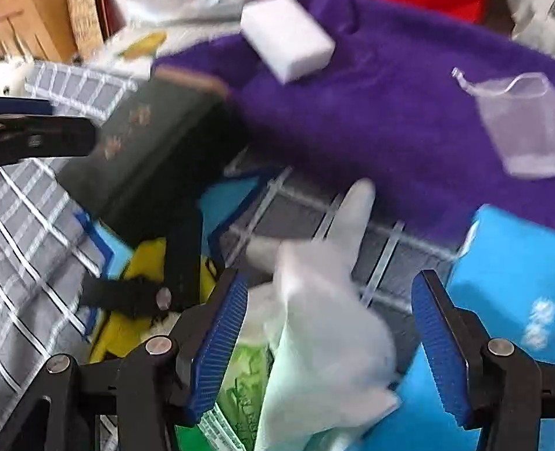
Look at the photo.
Which has the larger distance to the camera, the spot at pixel (466, 145) or the spot at pixel (54, 23)?
Answer: The spot at pixel (54, 23)
For the spot at pixel (438, 111) and the spot at pixel (362, 256), which is farther from the camera?
Answer: The spot at pixel (438, 111)
Which is the more faraway one, the spot at pixel (533, 13) or the spot at pixel (428, 3)?
Answer: The spot at pixel (428, 3)
